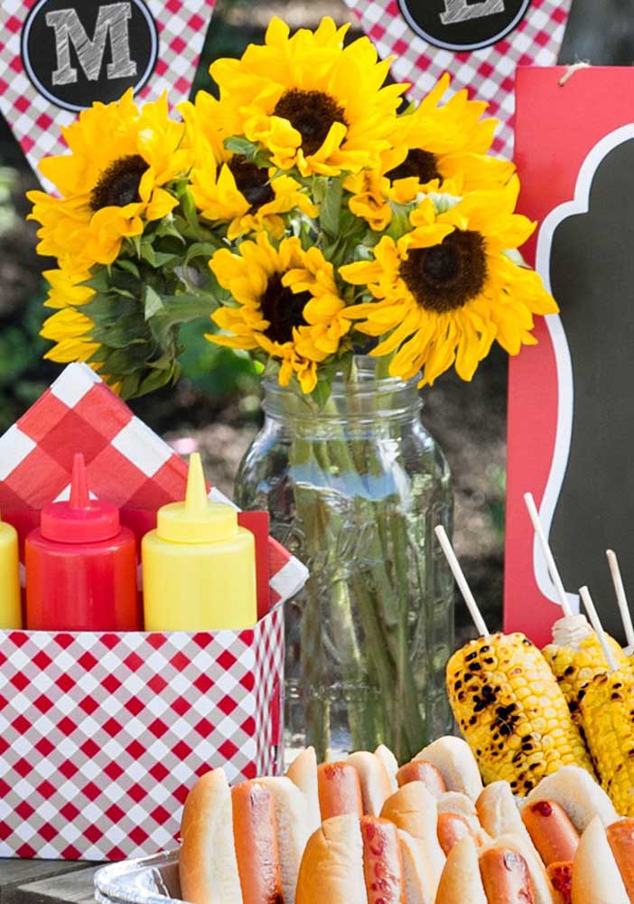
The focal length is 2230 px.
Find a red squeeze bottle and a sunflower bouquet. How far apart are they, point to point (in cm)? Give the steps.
Red squeeze bottle: at (80, 566), depth ~ 147.5 cm
Sunflower bouquet: at (289, 240), depth ~ 155.3 cm
Gap in the image plane ~ 26.2 cm
Depth gap = 155.3 - 147.5 = 7.8 cm
Distance = sqrt(gap in the image plane**2 + depth gap**2) = sqrt(26.2**2 + 7.8**2) = 27.3 cm
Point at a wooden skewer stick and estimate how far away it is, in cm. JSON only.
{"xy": [547, 554], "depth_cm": 158.8}
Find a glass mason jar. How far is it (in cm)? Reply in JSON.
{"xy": [359, 561], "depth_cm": 163.0}
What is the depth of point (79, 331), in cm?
164.3
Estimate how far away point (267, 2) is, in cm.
197.1
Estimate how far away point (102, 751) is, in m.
1.490
